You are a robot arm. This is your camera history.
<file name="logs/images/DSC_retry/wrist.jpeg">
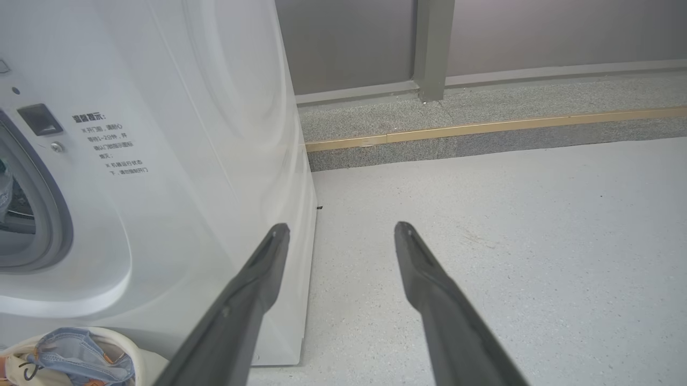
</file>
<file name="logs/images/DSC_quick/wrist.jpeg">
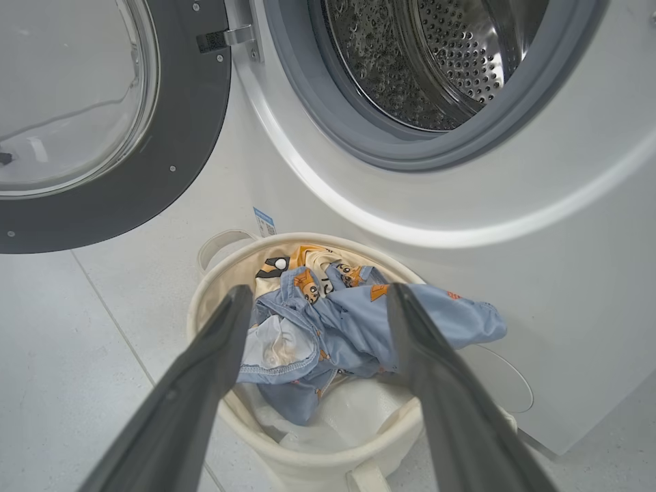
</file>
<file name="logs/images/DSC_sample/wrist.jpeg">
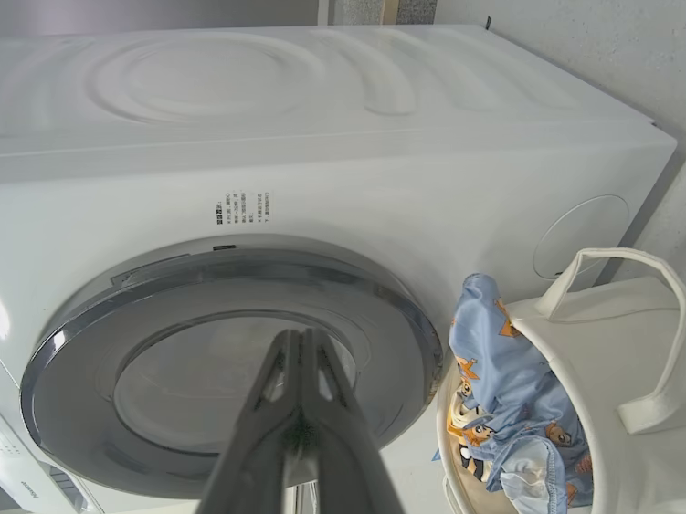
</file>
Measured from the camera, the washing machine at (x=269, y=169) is 15 in away.
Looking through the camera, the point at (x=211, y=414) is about 23 in away.
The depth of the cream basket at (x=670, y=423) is 15 in.
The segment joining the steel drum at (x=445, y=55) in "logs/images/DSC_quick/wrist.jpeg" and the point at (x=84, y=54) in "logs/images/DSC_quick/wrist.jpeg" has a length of 21 in.
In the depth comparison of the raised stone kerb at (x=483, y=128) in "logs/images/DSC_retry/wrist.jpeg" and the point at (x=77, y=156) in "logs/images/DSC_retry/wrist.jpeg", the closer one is the point at (x=77, y=156) in "logs/images/DSC_retry/wrist.jpeg".
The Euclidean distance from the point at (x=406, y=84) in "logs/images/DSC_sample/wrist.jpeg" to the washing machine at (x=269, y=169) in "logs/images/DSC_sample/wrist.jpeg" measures 10 in.
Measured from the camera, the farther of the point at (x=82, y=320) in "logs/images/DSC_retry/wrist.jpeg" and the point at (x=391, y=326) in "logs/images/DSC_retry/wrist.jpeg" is the point at (x=391, y=326) in "logs/images/DSC_retry/wrist.jpeg".
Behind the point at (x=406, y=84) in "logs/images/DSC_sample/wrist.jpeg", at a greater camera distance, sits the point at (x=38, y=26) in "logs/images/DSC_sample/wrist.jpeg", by 20 in.
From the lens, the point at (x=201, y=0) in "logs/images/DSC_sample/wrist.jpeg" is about 44 in away.
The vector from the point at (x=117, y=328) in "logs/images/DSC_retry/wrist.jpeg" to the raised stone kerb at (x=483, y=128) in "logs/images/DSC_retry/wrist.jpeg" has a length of 40 in.
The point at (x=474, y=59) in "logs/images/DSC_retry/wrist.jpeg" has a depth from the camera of 41 in.
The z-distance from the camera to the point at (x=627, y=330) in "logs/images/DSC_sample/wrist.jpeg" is 17 in.
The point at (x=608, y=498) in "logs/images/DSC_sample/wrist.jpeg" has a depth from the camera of 14 in.
